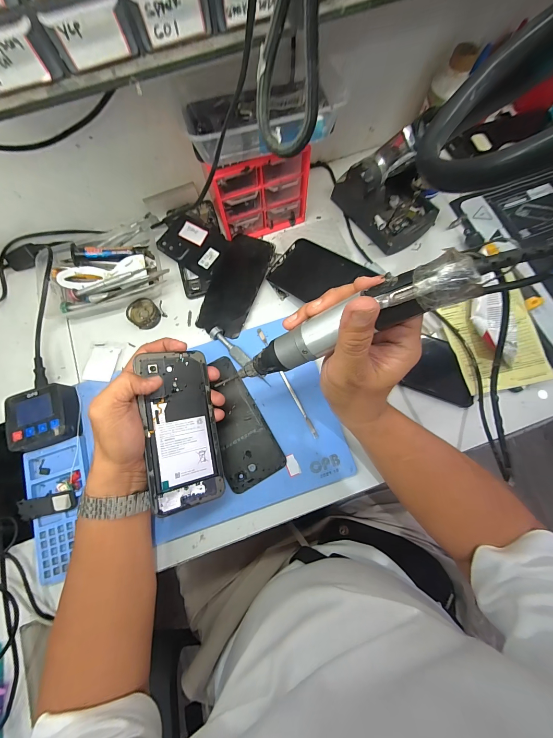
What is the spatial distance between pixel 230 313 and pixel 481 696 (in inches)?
16.49

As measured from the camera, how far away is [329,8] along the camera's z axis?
21.7 centimetres

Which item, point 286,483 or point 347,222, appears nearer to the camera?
point 286,483

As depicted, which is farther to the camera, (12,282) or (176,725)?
(12,282)

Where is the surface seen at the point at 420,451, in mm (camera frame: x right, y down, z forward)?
(140, 80, 284)

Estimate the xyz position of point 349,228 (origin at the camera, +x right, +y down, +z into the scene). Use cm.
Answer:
(11.3, -21.7, 45.2)

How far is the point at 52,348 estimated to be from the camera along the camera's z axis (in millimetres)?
404

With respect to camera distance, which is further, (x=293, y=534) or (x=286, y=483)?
(x=293, y=534)

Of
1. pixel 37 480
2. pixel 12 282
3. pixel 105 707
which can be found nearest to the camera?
pixel 105 707

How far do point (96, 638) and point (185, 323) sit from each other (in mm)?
350

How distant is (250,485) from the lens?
349mm

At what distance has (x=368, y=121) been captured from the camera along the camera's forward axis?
457mm

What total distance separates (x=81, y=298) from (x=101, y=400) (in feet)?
0.80

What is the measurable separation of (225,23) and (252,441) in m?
0.37

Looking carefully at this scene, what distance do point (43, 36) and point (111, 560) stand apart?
0.41 m

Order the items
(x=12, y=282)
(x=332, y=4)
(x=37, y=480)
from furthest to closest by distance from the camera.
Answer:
(x=12, y=282)
(x=37, y=480)
(x=332, y=4)

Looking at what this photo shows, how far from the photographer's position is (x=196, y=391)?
12.94 inches

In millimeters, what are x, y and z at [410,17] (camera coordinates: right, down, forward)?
(170, -446, 372)

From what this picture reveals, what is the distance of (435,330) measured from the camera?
39.8 cm

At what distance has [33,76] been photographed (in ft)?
0.67

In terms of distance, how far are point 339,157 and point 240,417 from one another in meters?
0.46

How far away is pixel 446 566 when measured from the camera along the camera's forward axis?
451 mm

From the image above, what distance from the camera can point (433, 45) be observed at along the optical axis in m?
0.38
